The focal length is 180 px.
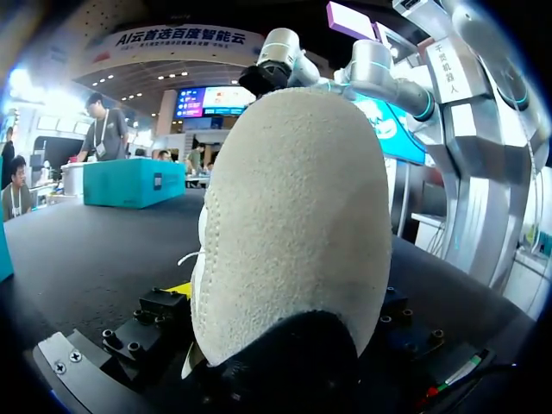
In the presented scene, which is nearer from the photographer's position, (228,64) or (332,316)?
(332,316)

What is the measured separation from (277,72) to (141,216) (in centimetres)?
45.6

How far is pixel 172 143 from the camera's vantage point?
5024 mm

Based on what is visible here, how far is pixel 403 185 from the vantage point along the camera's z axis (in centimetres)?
166.8

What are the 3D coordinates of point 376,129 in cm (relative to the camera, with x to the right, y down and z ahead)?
(94.4, -75.3, 138.2)

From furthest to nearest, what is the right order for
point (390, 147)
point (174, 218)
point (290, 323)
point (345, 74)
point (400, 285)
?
point (390, 147), point (345, 74), point (174, 218), point (400, 285), point (290, 323)

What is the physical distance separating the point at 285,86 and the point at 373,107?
1511 mm

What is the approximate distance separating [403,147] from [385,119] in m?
0.322

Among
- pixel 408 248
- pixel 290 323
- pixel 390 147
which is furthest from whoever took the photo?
pixel 390 147

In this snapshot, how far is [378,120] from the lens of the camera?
1364mm

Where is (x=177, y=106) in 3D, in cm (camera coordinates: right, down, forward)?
(-351.1, -376.8, 511.1)

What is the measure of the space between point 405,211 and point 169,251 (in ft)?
6.839

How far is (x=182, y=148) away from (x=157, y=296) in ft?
20.401

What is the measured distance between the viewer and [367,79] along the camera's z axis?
1.119 ft

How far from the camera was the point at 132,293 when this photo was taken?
0.112 metres

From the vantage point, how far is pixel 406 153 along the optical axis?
137.9cm

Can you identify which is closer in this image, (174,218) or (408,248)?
(408,248)

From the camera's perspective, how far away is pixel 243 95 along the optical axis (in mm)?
5690

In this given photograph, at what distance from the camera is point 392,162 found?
1.724 metres

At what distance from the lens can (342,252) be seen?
4.6 cm

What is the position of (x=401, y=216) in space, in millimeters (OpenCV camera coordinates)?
(1376, 64, 1637)

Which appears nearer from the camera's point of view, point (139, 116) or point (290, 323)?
point (290, 323)

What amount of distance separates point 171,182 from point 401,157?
1839 mm
